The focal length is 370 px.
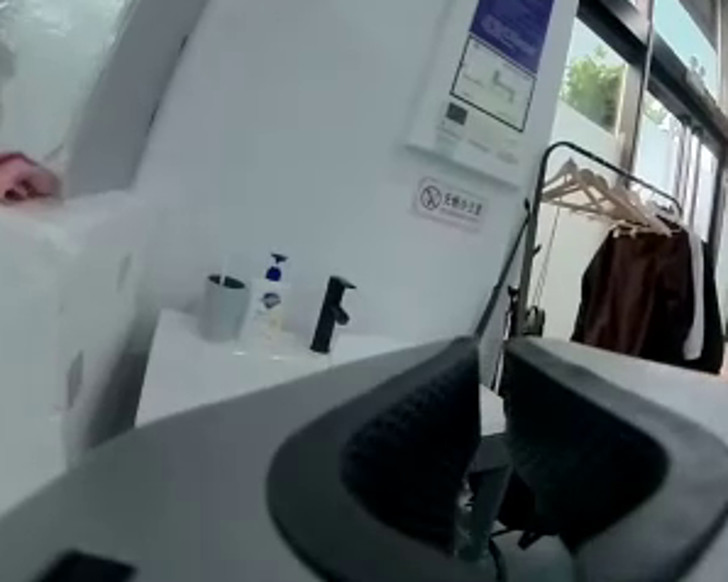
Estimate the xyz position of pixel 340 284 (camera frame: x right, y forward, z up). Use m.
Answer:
(-0.053, 0.888, 0.013)

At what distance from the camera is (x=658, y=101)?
173.1 cm

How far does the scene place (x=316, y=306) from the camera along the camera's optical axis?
99.8 centimetres

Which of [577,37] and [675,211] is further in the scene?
[577,37]

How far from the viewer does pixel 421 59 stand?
0.88 meters

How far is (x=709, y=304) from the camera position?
3.750ft

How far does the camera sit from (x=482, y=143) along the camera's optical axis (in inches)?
38.45

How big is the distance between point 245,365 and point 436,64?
2.829 ft

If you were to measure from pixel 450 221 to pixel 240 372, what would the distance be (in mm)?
679

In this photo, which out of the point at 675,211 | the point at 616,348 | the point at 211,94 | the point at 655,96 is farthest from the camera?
the point at 655,96

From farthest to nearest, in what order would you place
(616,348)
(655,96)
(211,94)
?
(655,96), (616,348), (211,94)

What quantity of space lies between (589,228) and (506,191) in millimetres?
754

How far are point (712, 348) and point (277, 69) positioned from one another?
1862 millimetres

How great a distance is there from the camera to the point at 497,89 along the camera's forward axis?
0.94 metres

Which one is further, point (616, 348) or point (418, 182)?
point (616, 348)

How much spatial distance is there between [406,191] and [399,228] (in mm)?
103

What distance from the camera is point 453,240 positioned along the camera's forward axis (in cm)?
108.3

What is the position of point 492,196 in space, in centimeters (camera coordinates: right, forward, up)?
(39.6, 109.0, 28.5)

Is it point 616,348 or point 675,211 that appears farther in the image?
point 616,348

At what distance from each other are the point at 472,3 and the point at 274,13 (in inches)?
23.17

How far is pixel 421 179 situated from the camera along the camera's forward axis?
3.265 ft

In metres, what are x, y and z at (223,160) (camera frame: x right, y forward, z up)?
(-0.331, 0.826, 0.276)

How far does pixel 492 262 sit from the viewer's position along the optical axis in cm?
115.5
